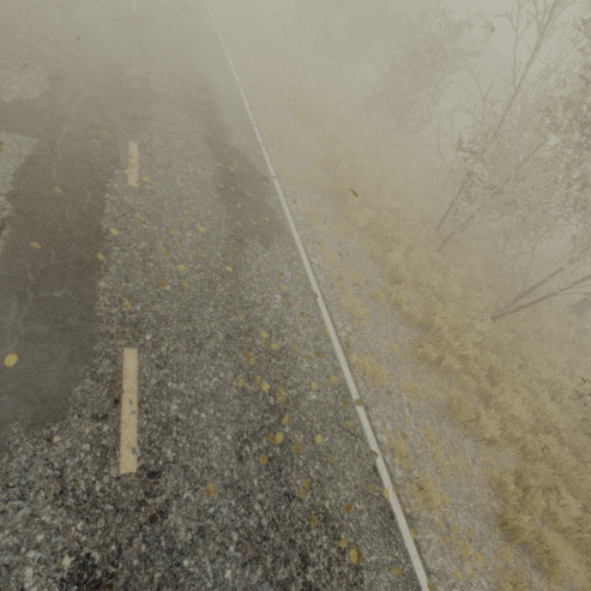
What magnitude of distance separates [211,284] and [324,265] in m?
3.26

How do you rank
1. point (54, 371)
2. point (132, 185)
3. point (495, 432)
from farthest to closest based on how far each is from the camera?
point (495, 432) → point (132, 185) → point (54, 371)

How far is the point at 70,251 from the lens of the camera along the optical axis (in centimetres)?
544

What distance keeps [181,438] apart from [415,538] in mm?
3590

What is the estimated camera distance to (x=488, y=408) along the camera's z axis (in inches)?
346

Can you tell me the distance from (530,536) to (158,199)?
8411mm

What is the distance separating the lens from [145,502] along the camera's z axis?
13.3 ft

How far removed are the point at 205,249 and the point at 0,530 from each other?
15.1 ft

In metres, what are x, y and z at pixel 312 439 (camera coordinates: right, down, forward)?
(0.23, 2.02, 5.60)

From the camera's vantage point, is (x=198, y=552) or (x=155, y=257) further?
(x=155, y=257)

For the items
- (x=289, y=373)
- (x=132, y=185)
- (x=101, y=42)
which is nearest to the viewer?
(x=289, y=373)

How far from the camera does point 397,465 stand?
6344 mm

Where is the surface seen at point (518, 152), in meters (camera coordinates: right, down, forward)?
(6.23, -4.03, 10.73)

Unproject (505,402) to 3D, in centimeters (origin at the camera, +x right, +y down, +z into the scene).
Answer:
(443, 223, 849)

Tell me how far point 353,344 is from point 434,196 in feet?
35.1

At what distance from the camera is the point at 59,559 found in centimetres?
348

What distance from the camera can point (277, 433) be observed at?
17.5 feet

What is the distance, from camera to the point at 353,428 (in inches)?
242

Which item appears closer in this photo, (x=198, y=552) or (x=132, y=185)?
(x=198, y=552)

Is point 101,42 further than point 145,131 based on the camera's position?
Yes

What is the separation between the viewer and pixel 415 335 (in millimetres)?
8940

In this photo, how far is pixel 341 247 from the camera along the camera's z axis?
9.79 m

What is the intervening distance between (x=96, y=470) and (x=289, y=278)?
4643 mm
